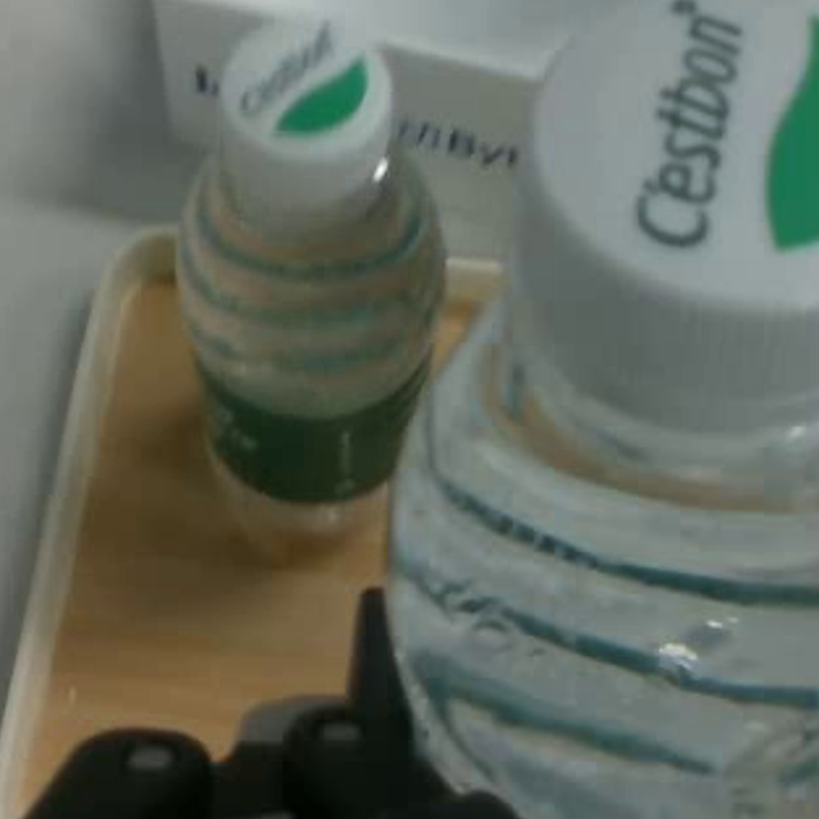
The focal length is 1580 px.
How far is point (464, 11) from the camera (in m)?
0.528
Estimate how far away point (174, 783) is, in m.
0.126
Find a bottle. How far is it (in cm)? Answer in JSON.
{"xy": [307, 239], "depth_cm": 30.5}
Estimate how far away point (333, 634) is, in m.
0.448
